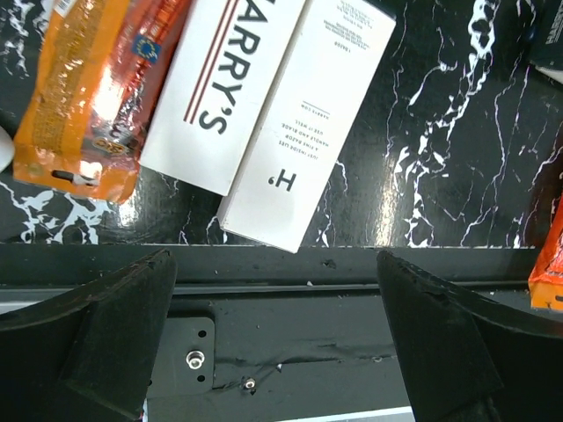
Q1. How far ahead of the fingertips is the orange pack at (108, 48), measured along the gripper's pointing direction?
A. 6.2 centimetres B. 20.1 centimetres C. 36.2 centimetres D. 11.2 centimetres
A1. D

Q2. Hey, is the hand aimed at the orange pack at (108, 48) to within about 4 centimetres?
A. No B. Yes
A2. A

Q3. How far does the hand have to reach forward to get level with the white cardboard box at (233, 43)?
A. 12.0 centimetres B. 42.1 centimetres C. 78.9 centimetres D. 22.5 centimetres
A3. A

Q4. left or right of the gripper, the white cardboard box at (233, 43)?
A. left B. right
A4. A

